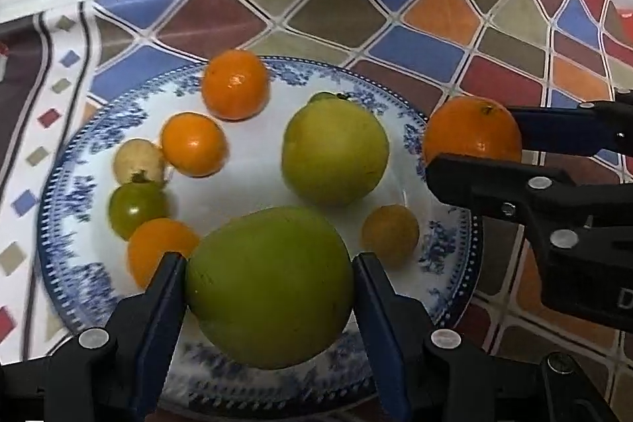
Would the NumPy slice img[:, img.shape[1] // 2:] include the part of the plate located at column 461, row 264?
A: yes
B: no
A: yes
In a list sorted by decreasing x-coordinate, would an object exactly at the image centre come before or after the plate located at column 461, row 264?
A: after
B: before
A: after
